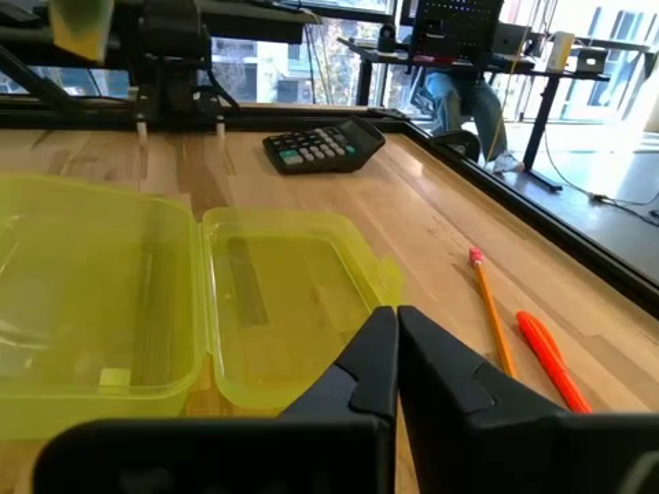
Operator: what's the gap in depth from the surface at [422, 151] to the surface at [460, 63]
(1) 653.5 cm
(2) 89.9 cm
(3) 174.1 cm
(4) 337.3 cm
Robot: (3) 174.1 cm
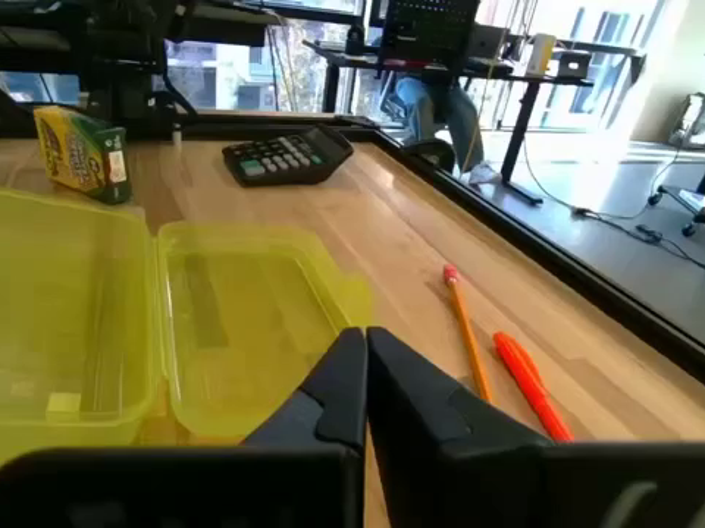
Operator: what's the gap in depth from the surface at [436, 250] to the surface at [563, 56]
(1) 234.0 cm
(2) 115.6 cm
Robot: (1) 234.0 cm
